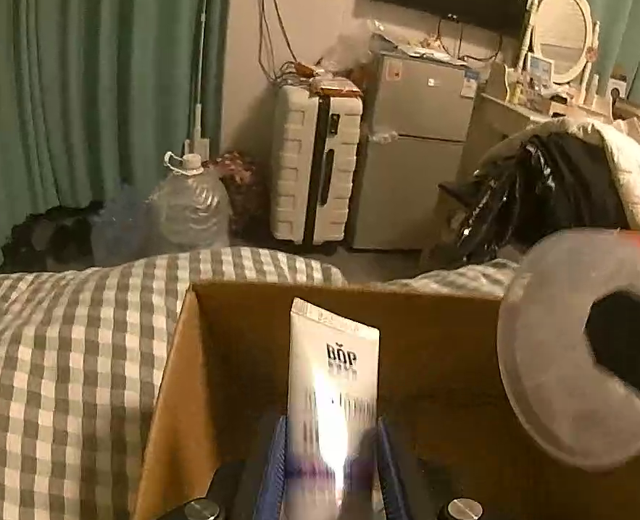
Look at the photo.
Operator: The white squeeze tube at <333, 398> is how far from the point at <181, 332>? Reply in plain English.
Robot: It's about 0.08m.
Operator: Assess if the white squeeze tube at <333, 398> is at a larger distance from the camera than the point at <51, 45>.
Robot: Nope.
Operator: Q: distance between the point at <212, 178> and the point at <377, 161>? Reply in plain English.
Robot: Looks like 0.61m.
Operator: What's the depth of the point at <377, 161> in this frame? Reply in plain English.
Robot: Roughly 1.64m from the viewpoint.
